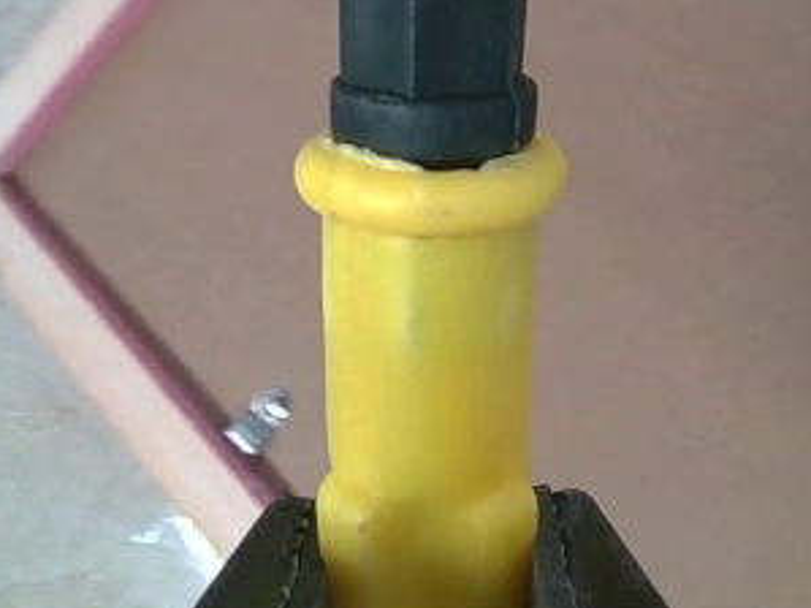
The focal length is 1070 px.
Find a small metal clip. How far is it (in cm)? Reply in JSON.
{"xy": [264, 416], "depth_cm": 23.8}
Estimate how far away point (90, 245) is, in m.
0.26
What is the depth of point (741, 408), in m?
0.21
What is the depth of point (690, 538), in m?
0.20
